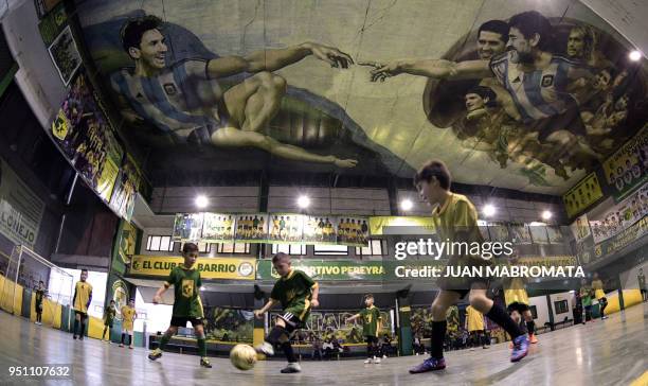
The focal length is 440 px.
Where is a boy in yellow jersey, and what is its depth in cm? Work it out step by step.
Location: (450, 292)
Edges: (437, 160), (511, 360)
Span in pixels = sqrt((511 - 437)**2 + (360 - 160)**2) = 213 px
Physical span ~ 119.2 cm
Depth = focal length * physical span / span in pixels = 440 * 119.2 / 213 = 246.2 cm
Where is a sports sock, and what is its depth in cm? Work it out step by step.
Location: (504, 320)
Edges: (490, 308), (519, 335)
Span in pixels = sqrt((519 - 490)**2 + (335 - 308)**2) = 40 px
Physical span ~ 23.6 cm
Depth = focal length * physical span / span in pixels = 440 * 23.6 / 40 = 259.6 cm
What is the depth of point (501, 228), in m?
3.38
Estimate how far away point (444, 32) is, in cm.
326.0
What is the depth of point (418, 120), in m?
3.09
